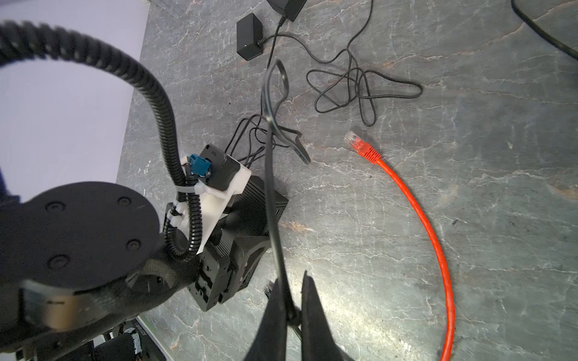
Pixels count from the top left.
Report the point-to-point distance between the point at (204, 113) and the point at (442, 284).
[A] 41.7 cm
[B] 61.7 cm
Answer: [A]
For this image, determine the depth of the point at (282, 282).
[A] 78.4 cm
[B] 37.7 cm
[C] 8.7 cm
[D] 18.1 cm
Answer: [C]
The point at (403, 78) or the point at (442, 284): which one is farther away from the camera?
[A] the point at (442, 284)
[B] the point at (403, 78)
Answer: [B]
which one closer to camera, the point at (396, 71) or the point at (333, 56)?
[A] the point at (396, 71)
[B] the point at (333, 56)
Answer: [A]
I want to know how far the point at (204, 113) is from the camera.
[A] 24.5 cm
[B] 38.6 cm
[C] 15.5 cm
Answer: [B]
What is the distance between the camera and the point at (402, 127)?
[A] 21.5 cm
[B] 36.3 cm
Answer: [A]
